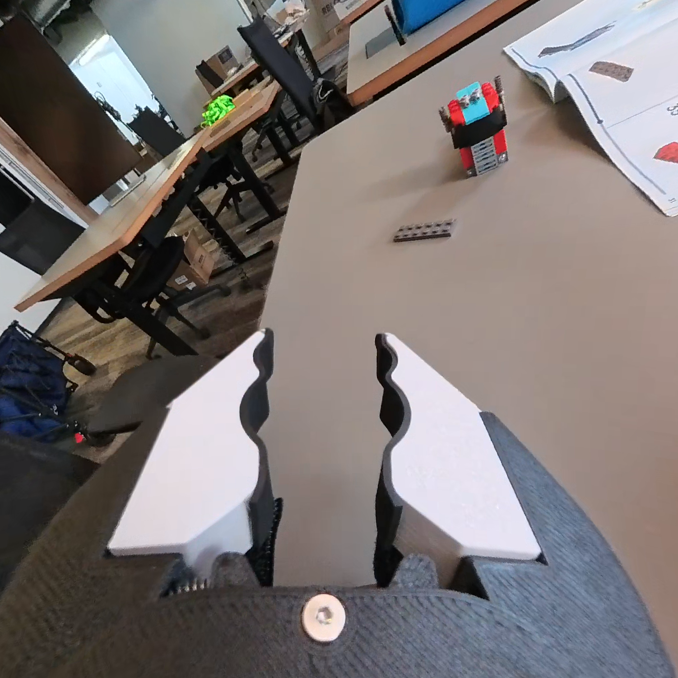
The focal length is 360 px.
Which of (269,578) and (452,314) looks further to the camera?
(452,314)

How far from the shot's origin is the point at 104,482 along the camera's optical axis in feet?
0.227

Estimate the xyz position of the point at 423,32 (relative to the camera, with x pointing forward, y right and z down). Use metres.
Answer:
(1.014, 0.213, -0.778)

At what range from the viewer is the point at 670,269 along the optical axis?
179 millimetres

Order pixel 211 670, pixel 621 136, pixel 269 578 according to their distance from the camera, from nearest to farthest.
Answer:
pixel 211 670 → pixel 269 578 → pixel 621 136

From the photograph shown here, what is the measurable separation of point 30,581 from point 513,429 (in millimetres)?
166

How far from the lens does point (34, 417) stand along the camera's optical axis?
6.097ft

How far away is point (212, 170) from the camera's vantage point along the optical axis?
120.70 inches

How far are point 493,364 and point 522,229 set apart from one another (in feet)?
0.352

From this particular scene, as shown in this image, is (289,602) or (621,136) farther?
(621,136)

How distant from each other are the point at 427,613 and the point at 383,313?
0.703ft

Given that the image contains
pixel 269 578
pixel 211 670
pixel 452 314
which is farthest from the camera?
pixel 452 314

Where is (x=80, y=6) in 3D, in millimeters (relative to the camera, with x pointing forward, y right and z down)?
(5164, -3505, -4443)

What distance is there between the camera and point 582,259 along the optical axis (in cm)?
20.6

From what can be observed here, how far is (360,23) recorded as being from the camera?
1.733 m

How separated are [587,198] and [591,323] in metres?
0.100

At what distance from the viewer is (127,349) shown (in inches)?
105.17

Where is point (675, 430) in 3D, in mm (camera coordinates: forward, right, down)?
(135, 122, 34)

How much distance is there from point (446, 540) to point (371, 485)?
11.7cm

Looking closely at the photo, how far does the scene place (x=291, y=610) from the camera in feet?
0.157

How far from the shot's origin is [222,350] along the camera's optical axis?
1.971 m

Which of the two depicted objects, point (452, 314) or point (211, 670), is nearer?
point (211, 670)

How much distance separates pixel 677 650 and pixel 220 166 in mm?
3464
